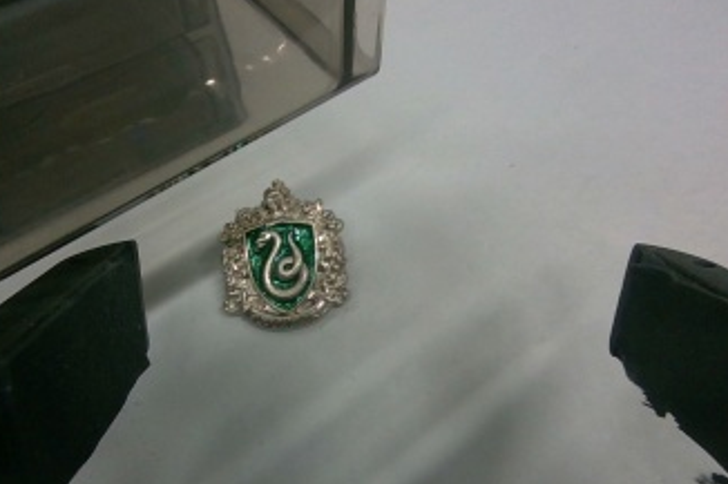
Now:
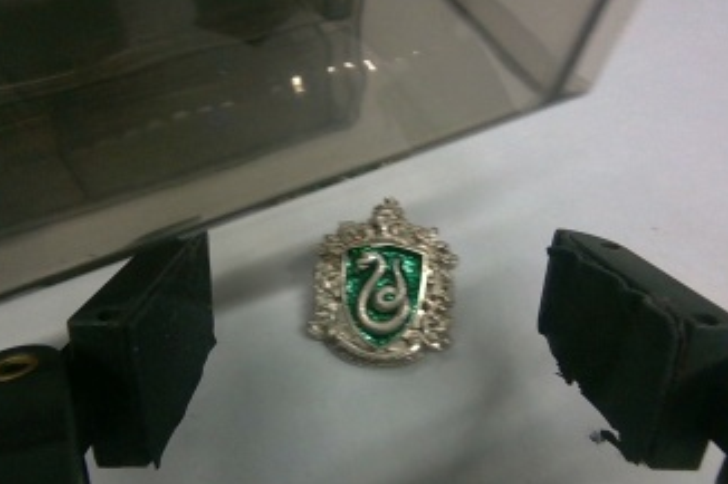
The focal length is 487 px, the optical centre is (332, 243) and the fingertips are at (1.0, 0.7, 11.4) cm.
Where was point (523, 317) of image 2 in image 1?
[410, 261]
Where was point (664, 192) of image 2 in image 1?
[517, 133]
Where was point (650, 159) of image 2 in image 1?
[504, 106]
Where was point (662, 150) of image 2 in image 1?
[512, 96]
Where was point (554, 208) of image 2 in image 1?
[428, 163]
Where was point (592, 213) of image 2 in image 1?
[460, 161]
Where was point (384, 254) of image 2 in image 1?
[278, 230]
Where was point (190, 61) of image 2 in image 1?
[71, 90]
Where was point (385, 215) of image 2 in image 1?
[273, 196]
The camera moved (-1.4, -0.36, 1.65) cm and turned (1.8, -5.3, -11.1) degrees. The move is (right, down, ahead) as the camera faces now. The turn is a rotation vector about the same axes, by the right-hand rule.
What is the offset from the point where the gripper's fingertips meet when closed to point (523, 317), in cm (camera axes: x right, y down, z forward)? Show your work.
In image 1: (410, 261)
Lens distortion: small
Without the rotation = (410, 261) rotated by (-1.8, 5.3, 11.1) degrees = (450, 296)
Disparity in x = 450 - 523 = -73 px
Pixels from centre = 450 - 332 = 118 px
Depth = (focal length * move right - pixels from centre * move ahead) / disparity = (487 * (-1.4) - 118 * 1.65) / (-73) = (-681.8 - 194.7) / (-73) = -876.5 / (-73) = 12.0 cm
Right of the camera = (x - centre x) * depth / focal length = (523 - 332) * 12.0 / 487 = 4.7 cm
Down from the camera = (y - centre y) * depth / focal length = (317 - 243) * 12.0 / 487 = 1.8 cm
Offset = (right, down, depth) - fingertips = (4.7, 1.8, 12.0) - (1.0, 0.7, 11.4) = (3.7, 1.1, 0.6) cm
Between the fingers? maybe
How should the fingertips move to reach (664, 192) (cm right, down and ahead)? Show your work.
In image 1: (517, 133)
Lens distortion: small
Without the rotation = (517, 133) rotated by (-1.8, 5.3, 11.1) degrees = (586, 188)
Disparity in x = 586 - 664 = -78 px
Pixels from centre = 586 - 332 = 254 px
Depth = (focal length * move right - pixels from centre * move ahead) / disparity = (487 * (-1.4) - 254 * 1.65) / (-78) = (-681.8 - 419.1) / (-78) = -1100.9 / (-78) = 14.1 cm
Right of the camera = (x - centre x) * depth / focal length = (664 - 332) * 14.1 / 487 = 9.6 cm
Down from the camera = (y - centre y) * depth / focal length = (192 - 243) * 14.1 / 487 = -1.5 cm
Offset = (right, down, depth) - fingertips = (9.6, -1.5, 14.1) - (1.0, 0.7, 11.4) = (8.6, -2.2, 2.7) cm
Between the fingers? no
